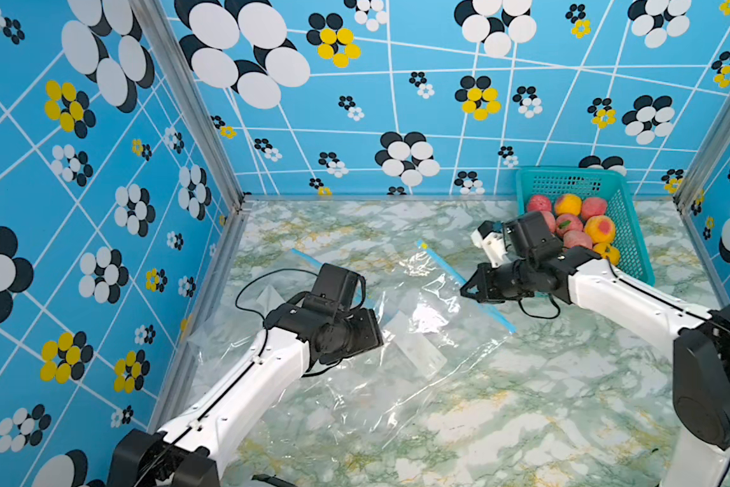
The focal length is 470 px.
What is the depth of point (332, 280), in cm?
66.9
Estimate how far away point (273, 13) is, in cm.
90.4
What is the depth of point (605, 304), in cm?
60.7
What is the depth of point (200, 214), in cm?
111.0
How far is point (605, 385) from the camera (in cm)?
91.2
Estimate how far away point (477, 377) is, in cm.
92.5
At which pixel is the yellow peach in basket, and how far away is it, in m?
(569, 204), 1.143 m
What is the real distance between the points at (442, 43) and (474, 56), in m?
0.073
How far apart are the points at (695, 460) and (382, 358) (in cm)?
53.1
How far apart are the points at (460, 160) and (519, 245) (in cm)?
49.0
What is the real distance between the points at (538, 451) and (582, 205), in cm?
58.0
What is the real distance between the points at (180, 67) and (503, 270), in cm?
77.0
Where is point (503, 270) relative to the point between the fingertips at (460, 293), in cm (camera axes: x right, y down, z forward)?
6.6, -5.1, -9.6
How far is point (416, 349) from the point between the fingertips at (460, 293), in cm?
13.8
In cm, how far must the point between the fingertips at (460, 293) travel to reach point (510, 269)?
14.2
